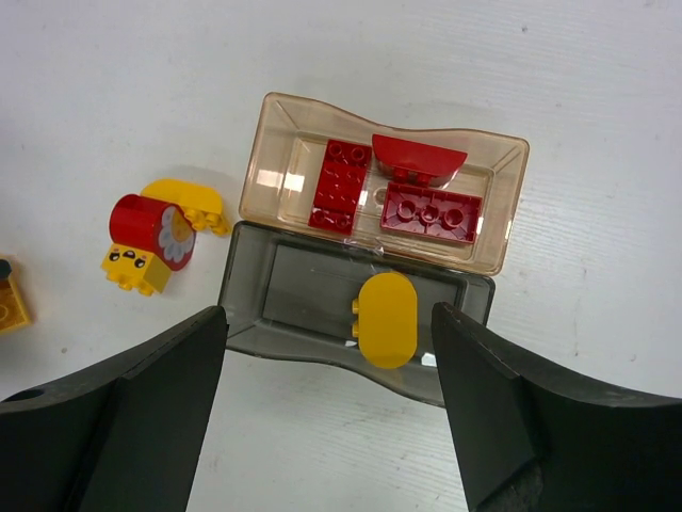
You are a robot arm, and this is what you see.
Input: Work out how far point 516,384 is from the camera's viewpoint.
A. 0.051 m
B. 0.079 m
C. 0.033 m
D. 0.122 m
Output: B
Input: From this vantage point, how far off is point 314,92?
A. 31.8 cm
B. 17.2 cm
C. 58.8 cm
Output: A
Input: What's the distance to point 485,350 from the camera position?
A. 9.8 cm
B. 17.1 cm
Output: A
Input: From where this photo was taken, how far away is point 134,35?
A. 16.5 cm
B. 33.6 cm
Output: B
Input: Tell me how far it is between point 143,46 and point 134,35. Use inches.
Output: 0.5 in.
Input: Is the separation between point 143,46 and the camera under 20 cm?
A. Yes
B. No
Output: B
